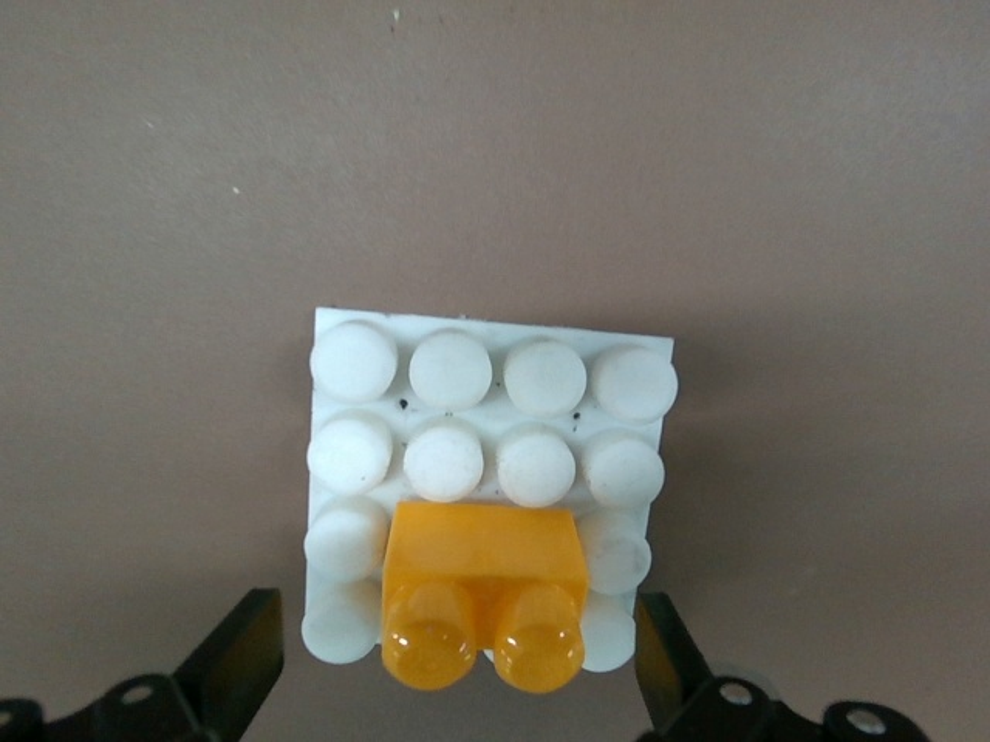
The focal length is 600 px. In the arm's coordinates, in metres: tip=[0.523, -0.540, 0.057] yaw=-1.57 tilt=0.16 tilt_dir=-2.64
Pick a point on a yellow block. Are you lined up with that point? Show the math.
Yellow block: pixel (486, 580)
Spot straight below the gripper: (461, 576)
Gap right in the picture ≈ 0.007 m
Gap up in the picture ≈ -0.002 m
Picture right, in the arm's axes = (cos(yaw), sin(yaw)) = (cos(-1.57), sin(-1.57)) = (0.001, -1.000)
Picture up, in the arm's axes = (-sin(yaw), cos(yaw)) = (1.000, 0.001)
Move = gap right × picture right + gap up × picture up = 0.007 × (0.001, -1.000) + (-0.002) × (1.000, 0.001) = (-0.002, -0.007) m
Goal = tip + move = (0.523, -0.540) + (-0.002, -0.007) = (0.521, -0.547) m
Length of the move = √((-0.002)² + (-0.007)²) = 0.007 m
Lined up (within 0.02 m)? 0.007 < 0.02, so yes
